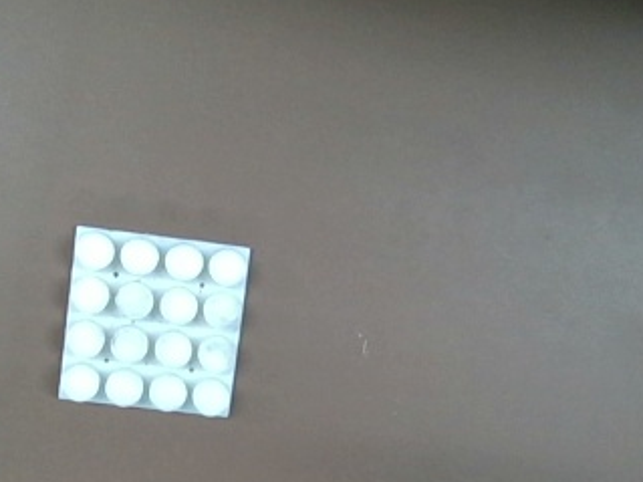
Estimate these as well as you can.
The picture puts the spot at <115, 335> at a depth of 55.6 cm.
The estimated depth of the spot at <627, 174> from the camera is 64.2 cm.
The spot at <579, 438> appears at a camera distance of 63.2 cm.
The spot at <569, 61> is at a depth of 63.3 cm.
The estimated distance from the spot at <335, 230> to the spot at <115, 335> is 18.1 cm.
